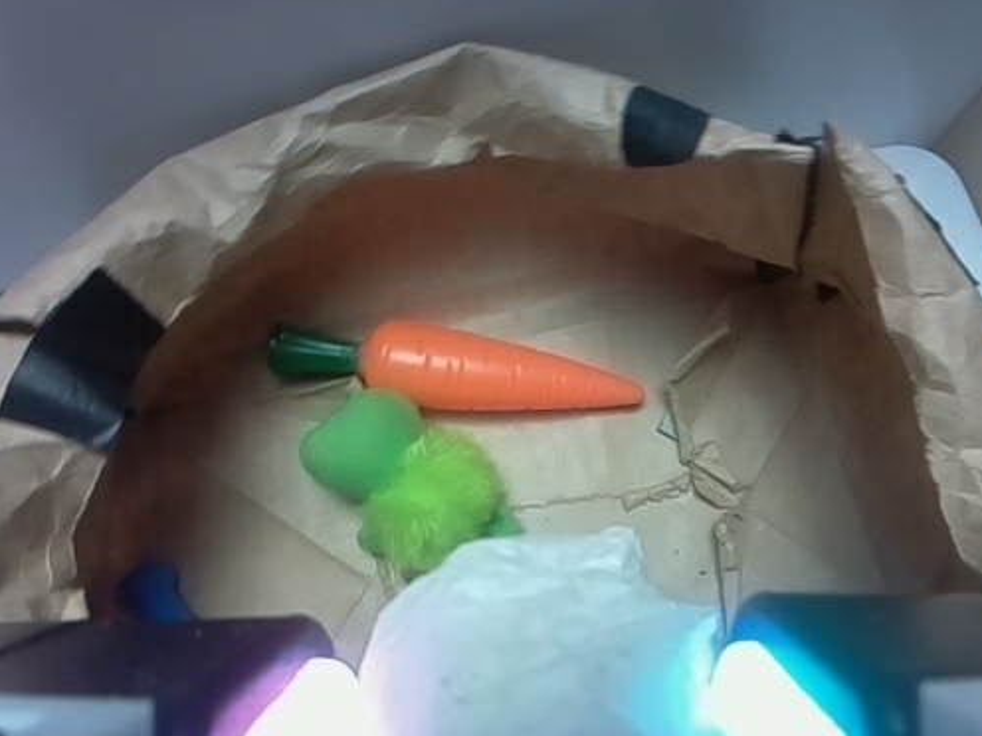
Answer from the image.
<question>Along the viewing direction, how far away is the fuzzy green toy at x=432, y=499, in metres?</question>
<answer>approximately 0.219 m</answer>
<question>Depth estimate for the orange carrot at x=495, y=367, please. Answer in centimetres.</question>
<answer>approximately 24.7 cm</answer>
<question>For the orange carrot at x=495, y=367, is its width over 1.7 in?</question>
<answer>no</answer>
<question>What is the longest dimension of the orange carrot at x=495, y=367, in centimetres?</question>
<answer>approximately 10.4 cm</answer>
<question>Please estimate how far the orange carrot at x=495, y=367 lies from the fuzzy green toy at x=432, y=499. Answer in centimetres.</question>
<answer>approximately 5.8 cm</answer>
